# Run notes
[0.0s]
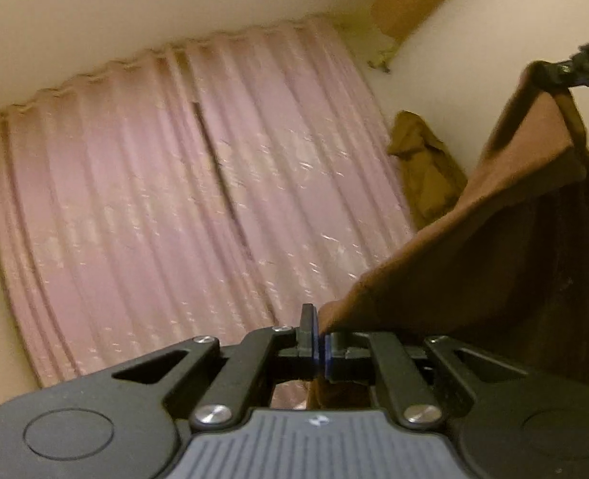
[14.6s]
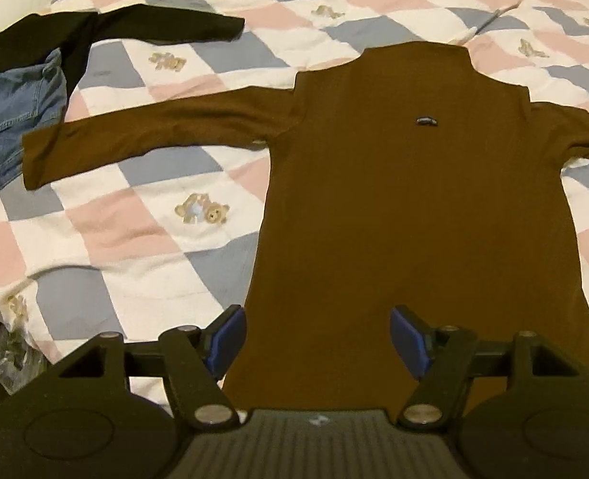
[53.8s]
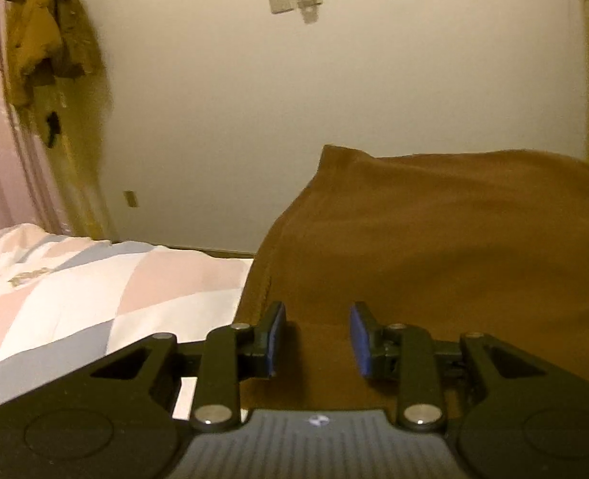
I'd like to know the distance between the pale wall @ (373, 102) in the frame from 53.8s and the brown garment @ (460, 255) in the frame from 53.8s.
about 1.06m

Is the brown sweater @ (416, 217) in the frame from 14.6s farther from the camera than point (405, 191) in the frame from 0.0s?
no

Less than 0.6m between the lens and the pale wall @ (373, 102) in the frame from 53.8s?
no

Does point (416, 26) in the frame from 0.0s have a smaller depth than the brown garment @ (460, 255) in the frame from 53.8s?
no

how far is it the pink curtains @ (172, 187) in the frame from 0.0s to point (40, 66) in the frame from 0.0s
about 1.16m

